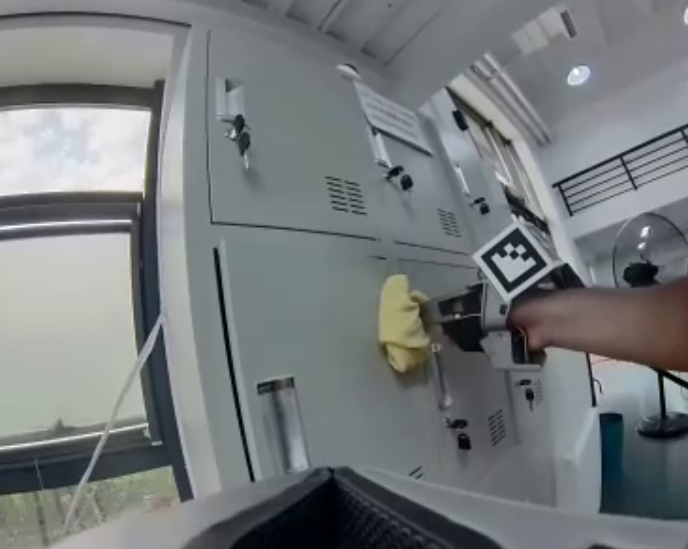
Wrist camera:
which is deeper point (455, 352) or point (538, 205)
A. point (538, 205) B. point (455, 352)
A. point (538, 205)

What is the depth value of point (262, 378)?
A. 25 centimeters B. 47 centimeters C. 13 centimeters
A. 25 centimeters

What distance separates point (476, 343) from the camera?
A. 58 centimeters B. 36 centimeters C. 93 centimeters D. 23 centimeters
B. 36 centimeters

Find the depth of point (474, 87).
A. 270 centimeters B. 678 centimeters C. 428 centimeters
C. 428 centimeters

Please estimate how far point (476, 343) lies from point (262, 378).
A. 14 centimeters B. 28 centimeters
B. 28 centimeters

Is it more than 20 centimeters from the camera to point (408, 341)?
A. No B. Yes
B. Yes

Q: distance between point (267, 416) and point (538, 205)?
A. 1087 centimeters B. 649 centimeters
B. 649 centimeters

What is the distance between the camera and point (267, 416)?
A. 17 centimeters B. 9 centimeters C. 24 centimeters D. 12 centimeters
C. 24 centimeters

